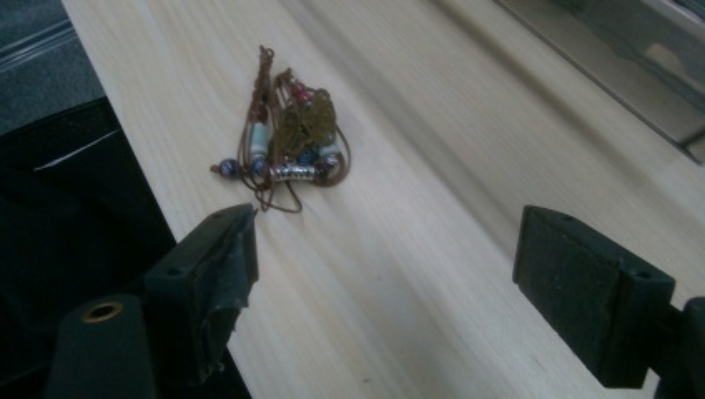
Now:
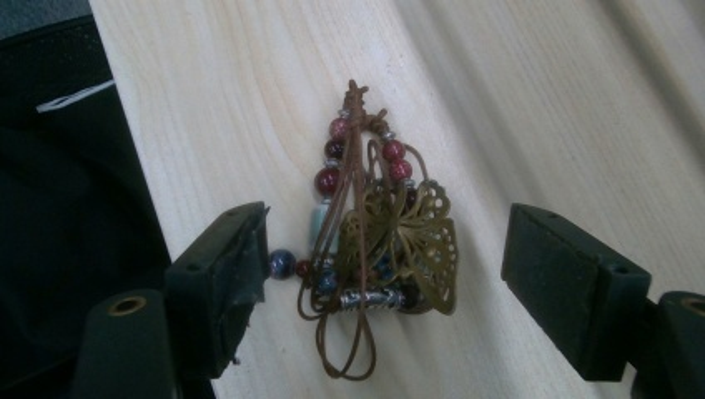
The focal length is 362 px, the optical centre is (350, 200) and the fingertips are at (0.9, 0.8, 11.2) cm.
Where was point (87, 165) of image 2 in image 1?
[79, 195]
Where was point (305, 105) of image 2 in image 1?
[236, 77]
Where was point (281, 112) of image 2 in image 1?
[221, 84]
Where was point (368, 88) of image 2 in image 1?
[273, 53]
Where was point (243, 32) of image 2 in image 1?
[191, 45]
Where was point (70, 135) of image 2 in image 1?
[63, 179]
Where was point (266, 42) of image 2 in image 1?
[207, 47]
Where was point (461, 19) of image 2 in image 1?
[333, 14]
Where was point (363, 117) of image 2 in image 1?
[275, 73]
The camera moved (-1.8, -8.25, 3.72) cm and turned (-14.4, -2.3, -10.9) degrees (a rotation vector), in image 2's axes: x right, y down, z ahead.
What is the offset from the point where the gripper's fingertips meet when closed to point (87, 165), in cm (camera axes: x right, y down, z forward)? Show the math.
Same point in image 1: (79, 195)
Lens distortion: small
With the camera's turn undone = (79, 195) rotated by (14.4, 2.3, 10.9) degrees = (102, 52)
Parallax in y = 52 − 165 = -113 px
Pixels from centre = 52 − 200 = -148 px
Depth = (focal length × move down − pixels from centre × move ahead) / parallax = (362 × (-8.25) − (-148) × 3.72) / (-113) = (-2986.5 − (-550.56)) / (-113) = -2435.94 / (-113) = 21.6 cm
Right of the camera ≈ -15.9 cm
Down from the camera ≈ -2.1 cm
From the fingertips = (right, down, depth) − fingertips = (-15.9, -2.1, 21.6) − (0.9, 0.8, 11.2) = (-16.8, -2.9, 10.4) cm
Between the fingers? no
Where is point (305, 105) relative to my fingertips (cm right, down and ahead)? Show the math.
Same point in image 1: (236, 77)
Lens distortion: small
With the camera's turn undone = (236, 77) rotated by (14.4, 2.3, 10.9) degrees = (275, -56)
Parallax in y = -56 − 105 = -161 px
Pixels from centre = -56 − 200 = -256 px
Depth = (focal length × move down − pixels from centre × move ahead) / parallax = (362 × (-8.25) − (-256) × 3.72) / (-161) = (-2986.5 − (-952.32)) / (-161) = -2034.18 / (-161) = 12.6 cm
Right of the camera = (x − centre x) × depth / focal length = (305 − 350) × 12.6 / 362 = -1.6 cm
Down from the camera = (y − centre y) × depth / focal length = (105 − 200) × 12.6 / 362 = -3.3 cm
From the fingertips = (right, down, depth) − fingertips = (-1.6, -3.3, 12.6) − (0.9, 0.8, 11.2) = (-2.5, -4.1, 1.4) cm
Between the fingers? no
